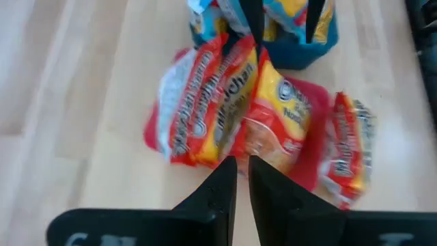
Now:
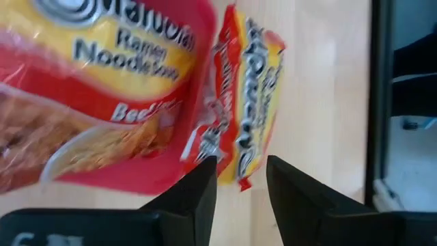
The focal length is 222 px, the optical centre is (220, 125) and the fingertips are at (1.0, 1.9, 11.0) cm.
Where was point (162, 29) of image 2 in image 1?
[306, 104]
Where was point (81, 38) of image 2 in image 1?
[286, 107]
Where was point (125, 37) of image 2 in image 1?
[297, 107]
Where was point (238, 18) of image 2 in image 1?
[349, 99]
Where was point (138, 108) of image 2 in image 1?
[293, 143]
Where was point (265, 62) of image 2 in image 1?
[371, 121]
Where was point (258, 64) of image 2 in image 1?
[368, 122]
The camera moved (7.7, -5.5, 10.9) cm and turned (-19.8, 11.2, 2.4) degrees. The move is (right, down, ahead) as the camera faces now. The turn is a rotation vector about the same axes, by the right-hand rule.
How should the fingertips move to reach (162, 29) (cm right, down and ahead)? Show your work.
In image 1: (306, 104)
Lens distortion: small
Corrected for the turn = (306, 104) rotated by (19.8, -11.2, -2.4) degrees = (262, 21)
Shift in x = 262 - 162 = 100 px
Pixels from centre = 262 - 220 = 42 px
Depth = (focal length * move right - pixels from centre * move ahead) / shift = (222 * 7.7 - 42 * 10.9) / 100 = (1709.4 - 457.8) / 100 = 1251.6 / 100 = 12.5 cm
Right of the camera = (x - centre x) * depth / focal length = (162 - 220) * 12.5 / 222 = -3.3 cm
Down from the camera = (y - centre y) * depth / focal length = (29 - 125) * 12.5 / 222 = -5.4 cm
Offset = (right, down, depth) - fingertips = (-3.3, -5.4, 12.5) - (1.0, 1.9, 11.0) = (-4.3, -7.3, 1.5) cm
Between the fingers? no
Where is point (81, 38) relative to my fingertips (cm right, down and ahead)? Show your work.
In image 1: (286, 107)
Lens distortion: small
Corrected for the turn = (286, 107) rotated by (19.8, -11.2, -2.4) degrees = (242, 24)
Shift in x = 242 - 81 = 161 px
Pixels from centre = 242 - 220 = 22 px
Depth = (focal length * move right - pixels from centre * move ahead) / shift = (222 * 7.7 - 22 * 10.9) / 161 = (1709.4 - 239.8) / 161 = 1469.6 / 161 = 9.1 cm
Right of the camera = (x - centre x) * depth / focal length = (81 - 220) * 9.1 / 222 = -5.7 cm
Down from the camera = (y - centre y) * depth / focal length = (38 - 125) * 9.1 / 222 = -3.6 cm
Offset = (right, down, depth) - fingertips = (-5.7, -3.6, 9.1) - (1.0, 1.9, 11.0) = (-6.7, -5.5, -1.9) cm
Between the fingers? no
